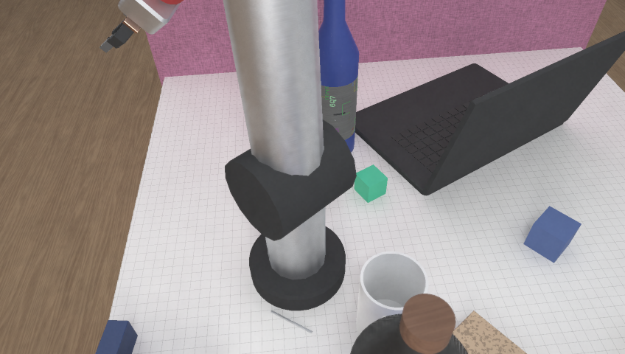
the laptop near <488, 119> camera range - 63cm.
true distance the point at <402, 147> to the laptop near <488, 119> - 20cm.
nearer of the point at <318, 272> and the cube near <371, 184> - The point at <318, 272>.
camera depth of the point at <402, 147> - 81cm.
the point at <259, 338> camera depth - 59cm.
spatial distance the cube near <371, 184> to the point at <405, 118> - 21cm.
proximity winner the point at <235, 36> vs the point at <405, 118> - The point at <235, 36>.
